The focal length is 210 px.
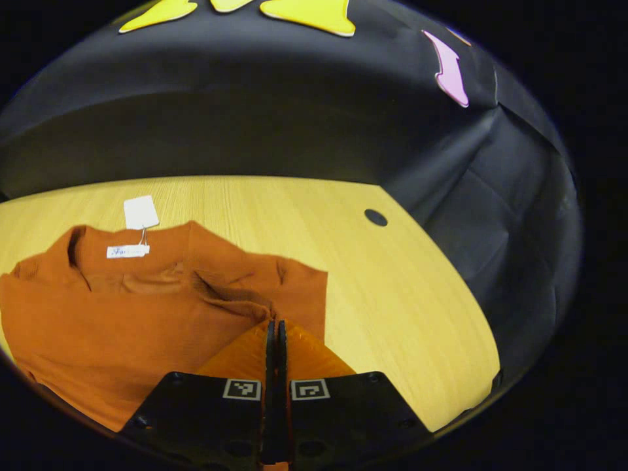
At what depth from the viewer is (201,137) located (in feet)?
0.870

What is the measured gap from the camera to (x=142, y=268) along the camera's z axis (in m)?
0.164

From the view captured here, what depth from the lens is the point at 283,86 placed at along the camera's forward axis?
239 mm

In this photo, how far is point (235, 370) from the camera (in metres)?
0.073

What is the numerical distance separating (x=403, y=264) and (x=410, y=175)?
0.349 m

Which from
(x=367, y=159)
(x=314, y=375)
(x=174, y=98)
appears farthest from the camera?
(x=367, y=159)

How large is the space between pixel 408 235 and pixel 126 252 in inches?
18.83

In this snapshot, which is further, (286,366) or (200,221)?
(200,221)

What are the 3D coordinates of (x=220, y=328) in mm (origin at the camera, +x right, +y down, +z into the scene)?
(-80, 95, 156)

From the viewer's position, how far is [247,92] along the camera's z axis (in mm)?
231

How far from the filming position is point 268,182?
1.223 feet

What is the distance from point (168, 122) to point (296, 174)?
0.269 meters

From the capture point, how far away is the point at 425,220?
0.684 metres

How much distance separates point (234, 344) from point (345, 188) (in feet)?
1.396

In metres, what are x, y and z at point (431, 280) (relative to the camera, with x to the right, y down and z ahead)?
(0.209, 0.086, 0.318)

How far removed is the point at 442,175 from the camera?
1.821 feet

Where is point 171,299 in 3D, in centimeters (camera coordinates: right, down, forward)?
(-13.4, 7.1, 15.6)

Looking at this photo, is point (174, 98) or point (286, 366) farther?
point (174, 98)

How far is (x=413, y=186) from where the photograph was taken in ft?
1.849

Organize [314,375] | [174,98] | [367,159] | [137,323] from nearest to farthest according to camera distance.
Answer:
1. [314,375]
2. [137,323]
3. [174,98]
4. [367,159]

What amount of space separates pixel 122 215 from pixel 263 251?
21.4 cm

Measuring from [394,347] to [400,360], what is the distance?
0.020m

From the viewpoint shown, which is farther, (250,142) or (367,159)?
(367,159)
